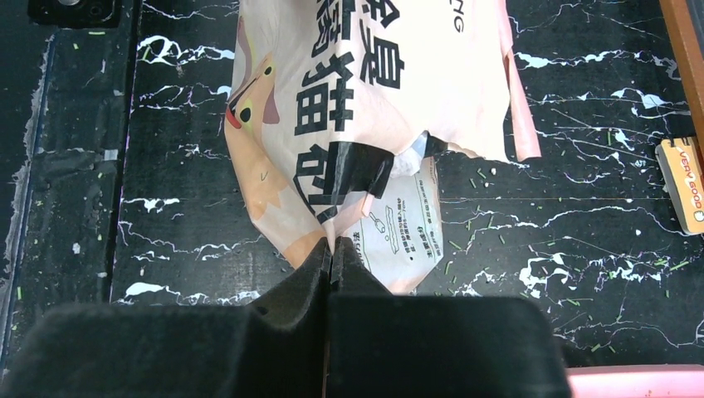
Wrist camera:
The off-center distance of the bag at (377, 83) from the gripper centerline is 1.7 centimetres right.
The forward distance from the fingertips along the gripper's pointing direction to the bag is 3.4 centimetres.
